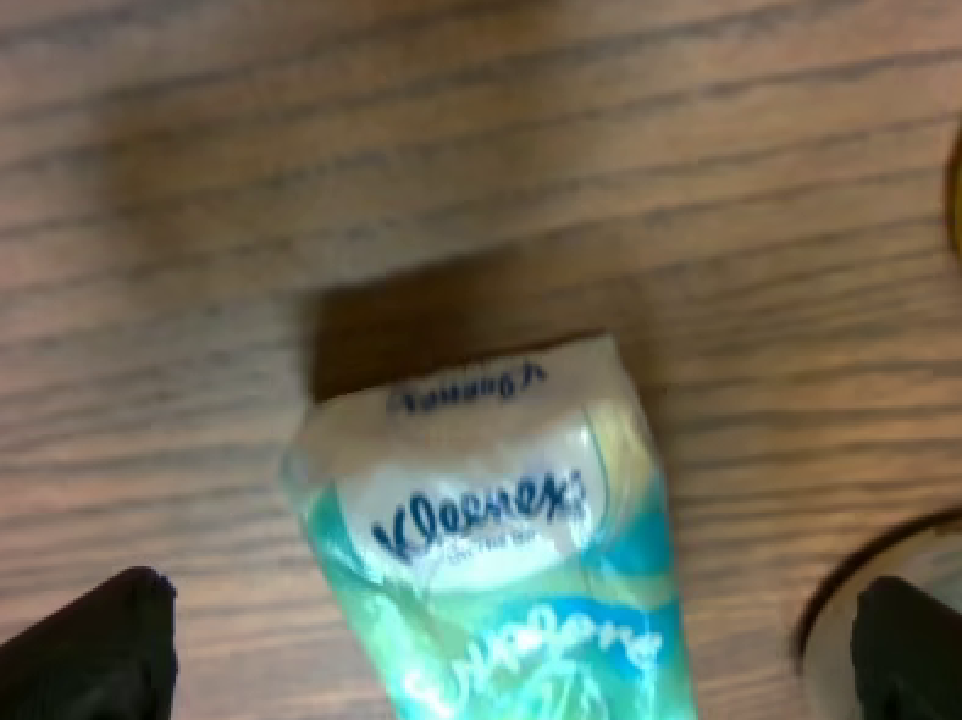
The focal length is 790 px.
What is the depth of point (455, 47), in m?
0.11
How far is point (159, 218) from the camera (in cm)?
11.4
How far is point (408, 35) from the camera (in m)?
0.11
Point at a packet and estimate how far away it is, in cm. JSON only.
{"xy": [474, 474], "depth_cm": 10.7}
